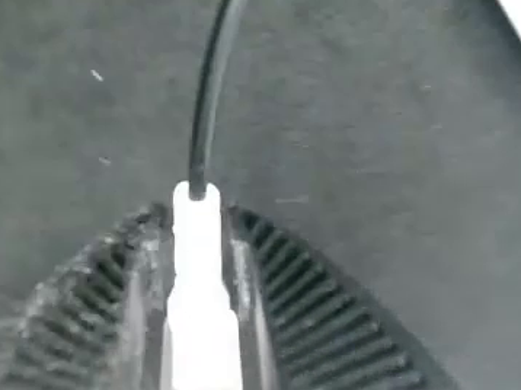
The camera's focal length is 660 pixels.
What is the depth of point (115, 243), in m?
0.115
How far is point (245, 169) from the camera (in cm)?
16.1
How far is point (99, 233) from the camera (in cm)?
15.4
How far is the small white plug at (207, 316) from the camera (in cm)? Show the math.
Real size ≈ 1.3 cm
Endpoints: (166, 316), (236, 316)
Size in the image = 236 − 166 = 70 px
Distance = focal length × real size ÷ size in the image = 660 × 1.3 ÷ 70 = 12.3 cm
